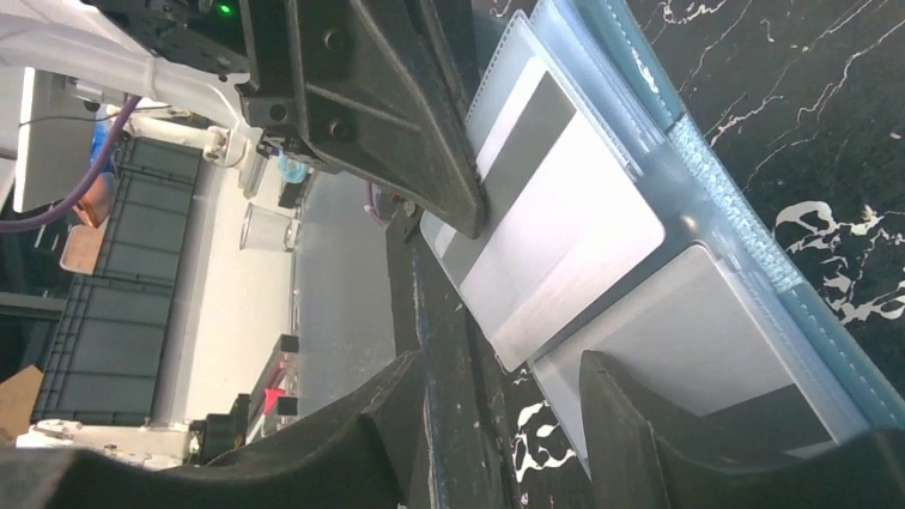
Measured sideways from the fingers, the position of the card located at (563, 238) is 0.6 inches right.
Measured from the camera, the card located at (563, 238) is 5.2 inches away.
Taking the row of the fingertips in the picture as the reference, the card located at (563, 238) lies above it.
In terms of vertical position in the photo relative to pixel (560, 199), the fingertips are further down.
